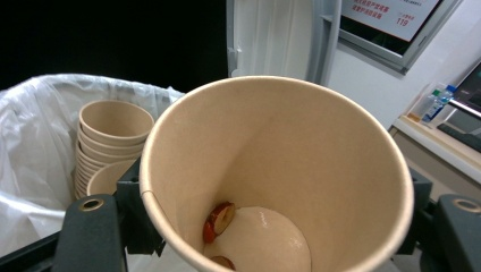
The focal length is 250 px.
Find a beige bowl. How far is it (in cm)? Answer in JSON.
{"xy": [262, 142], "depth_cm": 12.7}
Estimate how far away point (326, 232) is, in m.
0.11
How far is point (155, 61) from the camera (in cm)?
71.0
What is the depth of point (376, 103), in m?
1.34
